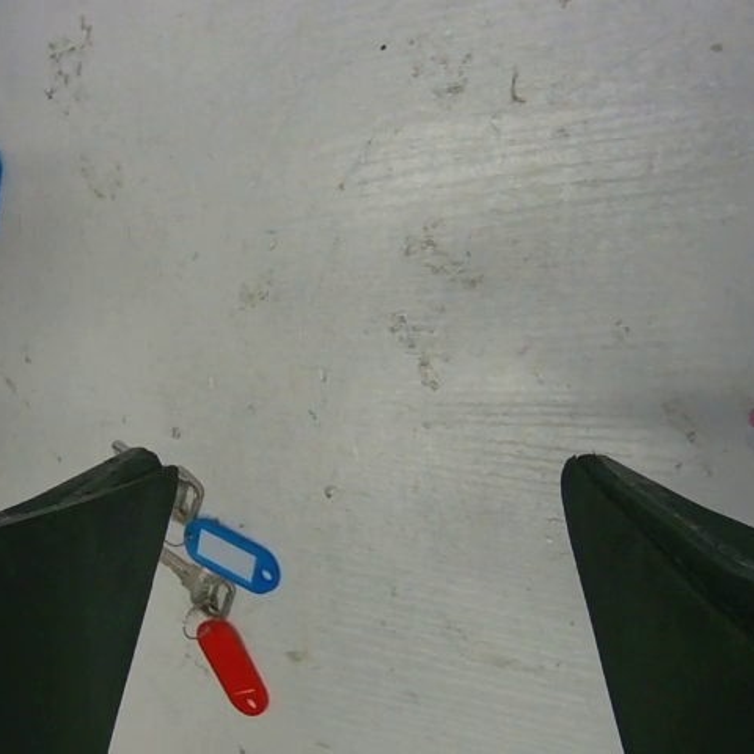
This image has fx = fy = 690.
Which way, and how far, should the hand shift sideways to be centered on the blue tag at (228, 553)?

From here, 61 millimetres to the left.

Which way, and how far, should the hand shift sideways to be centered on the red tag at (219, 636)?

From here, 69 millimetres to the left.

The blue tag at (228, 553): how far in front of the fingers, along the direction the hand points?

Something like 48 millimetres.

I need the approach-axis distance from the fingertips to the red tag at (219, 636).

25 millimetres forward.

